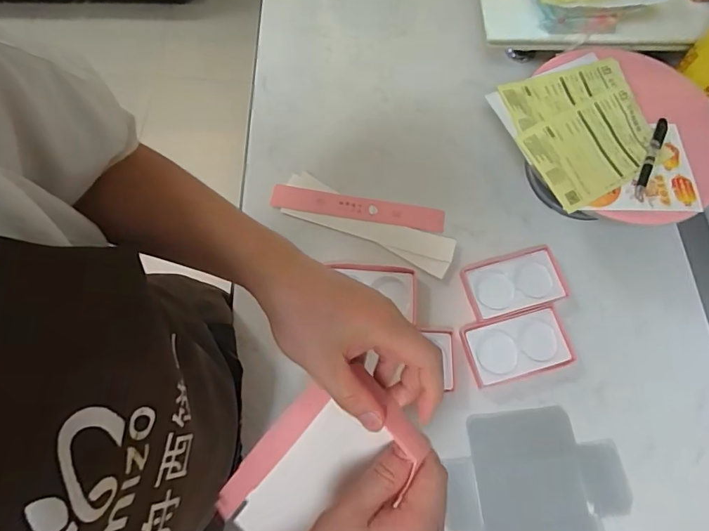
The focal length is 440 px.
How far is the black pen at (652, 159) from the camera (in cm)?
60.6
